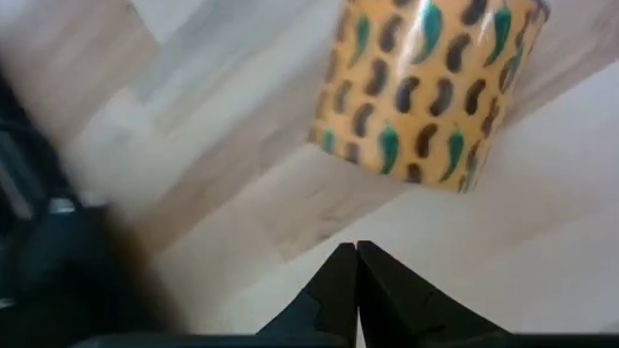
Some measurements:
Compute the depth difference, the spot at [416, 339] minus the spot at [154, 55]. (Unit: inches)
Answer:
-6.0 inches
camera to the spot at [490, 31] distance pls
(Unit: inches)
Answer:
4.6 inches
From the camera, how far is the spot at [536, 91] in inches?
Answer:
5.8 inches
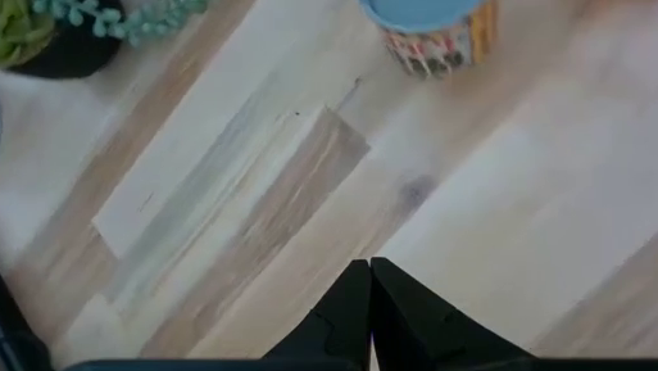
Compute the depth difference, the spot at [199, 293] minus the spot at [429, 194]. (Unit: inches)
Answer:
1.8 inches
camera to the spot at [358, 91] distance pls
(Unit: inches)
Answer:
9.9 inches
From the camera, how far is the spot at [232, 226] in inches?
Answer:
10.7 inches
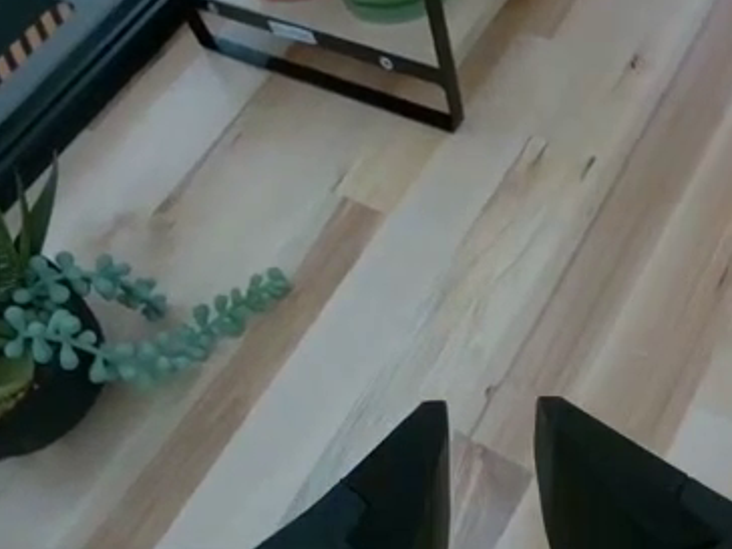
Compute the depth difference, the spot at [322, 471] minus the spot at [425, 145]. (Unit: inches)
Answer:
-3.1 inches
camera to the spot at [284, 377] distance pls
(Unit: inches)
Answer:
12.7 inches
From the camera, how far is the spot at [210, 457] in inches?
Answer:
12.3 inches
